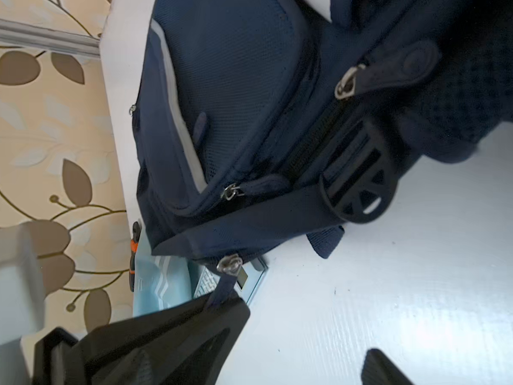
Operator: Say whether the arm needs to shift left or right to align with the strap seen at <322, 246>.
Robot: Right
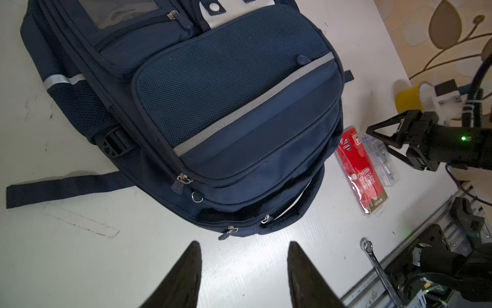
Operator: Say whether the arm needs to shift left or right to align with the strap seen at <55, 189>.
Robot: Left
